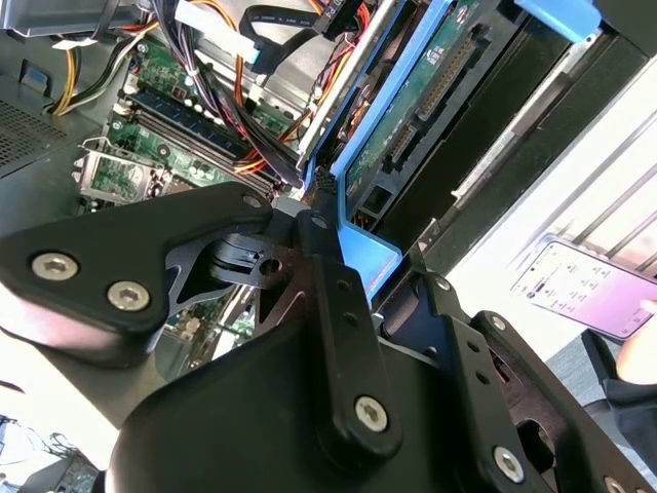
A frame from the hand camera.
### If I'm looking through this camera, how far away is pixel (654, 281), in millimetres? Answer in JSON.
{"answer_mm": 414}

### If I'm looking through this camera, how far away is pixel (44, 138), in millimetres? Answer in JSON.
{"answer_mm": 313}

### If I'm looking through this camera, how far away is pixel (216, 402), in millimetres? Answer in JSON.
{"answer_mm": 59}

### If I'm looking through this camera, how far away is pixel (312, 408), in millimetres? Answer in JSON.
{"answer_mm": 66}

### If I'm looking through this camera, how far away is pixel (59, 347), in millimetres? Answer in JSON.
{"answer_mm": 62}

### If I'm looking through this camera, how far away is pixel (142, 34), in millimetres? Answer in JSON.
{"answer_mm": 302}

